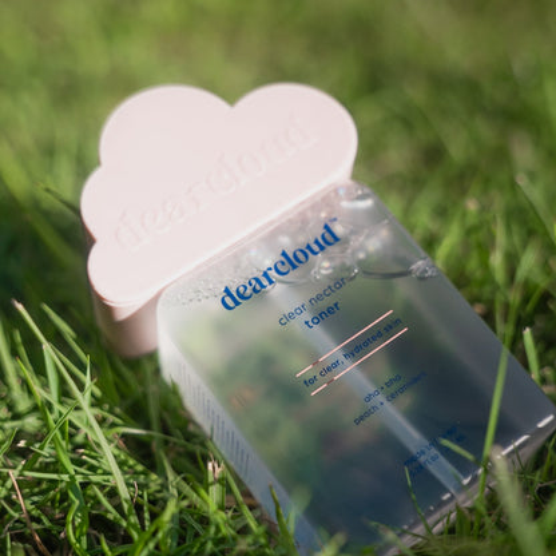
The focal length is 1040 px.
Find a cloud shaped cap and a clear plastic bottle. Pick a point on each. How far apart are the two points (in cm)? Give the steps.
Cloud shaped cap: pixel (198, 186), depth ≈ 30.0 cm
Clear plastic bottle: pixel (294, 313), depth ≈ 29.1 cm
Offset in the image plane ≈ 4.6 cm
Depth offset = 30.0 − 29.1 = 0.9 cm
Total distance = √(offset in the image plane² + depth offset²) = √(4.6² + 0.9²) = 4.7 cm
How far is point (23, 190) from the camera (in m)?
0.354
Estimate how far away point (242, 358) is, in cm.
28.4
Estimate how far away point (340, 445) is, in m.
0.280
